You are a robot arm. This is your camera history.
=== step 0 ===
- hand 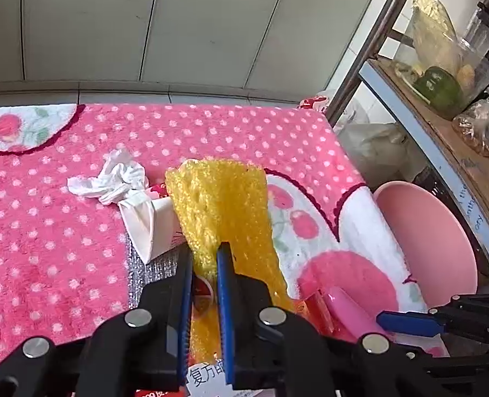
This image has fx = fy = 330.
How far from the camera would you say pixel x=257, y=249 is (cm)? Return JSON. {"answer_cm": 12.2}
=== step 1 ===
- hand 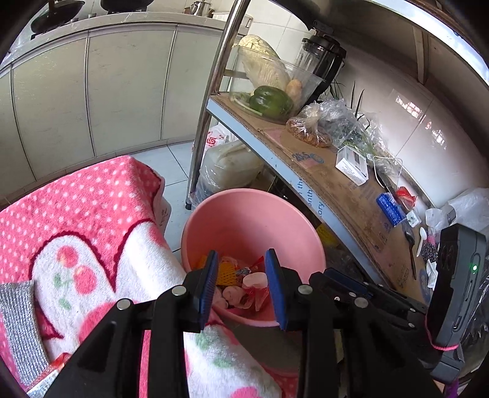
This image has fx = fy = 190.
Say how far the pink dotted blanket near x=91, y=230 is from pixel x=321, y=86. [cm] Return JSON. {"answer_cm": 58.7}
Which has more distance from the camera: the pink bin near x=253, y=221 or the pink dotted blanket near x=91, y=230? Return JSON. {"answer": "pink bin"}
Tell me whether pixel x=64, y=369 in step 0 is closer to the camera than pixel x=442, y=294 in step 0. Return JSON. {"answer": true}
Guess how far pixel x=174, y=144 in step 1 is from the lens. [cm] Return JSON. {"answer_cm": 107.2}
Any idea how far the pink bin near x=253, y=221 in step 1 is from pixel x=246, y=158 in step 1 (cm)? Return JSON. {"answer_cm": 25.8}
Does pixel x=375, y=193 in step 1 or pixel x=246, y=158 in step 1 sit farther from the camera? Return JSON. {"answer": "pixel x=246, y=158 in step 1"}
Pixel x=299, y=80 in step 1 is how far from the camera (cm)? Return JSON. {"answer_cm": 37.3}
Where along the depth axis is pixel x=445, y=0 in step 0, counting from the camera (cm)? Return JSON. {"answer_cm": 75.6}
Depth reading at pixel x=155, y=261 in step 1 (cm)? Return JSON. {"answer_cm": 16.3}
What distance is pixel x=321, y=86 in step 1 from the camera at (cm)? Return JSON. {"answer_cm": 41.1}
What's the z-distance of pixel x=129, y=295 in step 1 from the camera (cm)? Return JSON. {"answer_cm": 14.4}
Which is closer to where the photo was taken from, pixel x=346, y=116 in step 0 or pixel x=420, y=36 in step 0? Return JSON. {"answer": "pixel x=420, y=36 in step 0"}
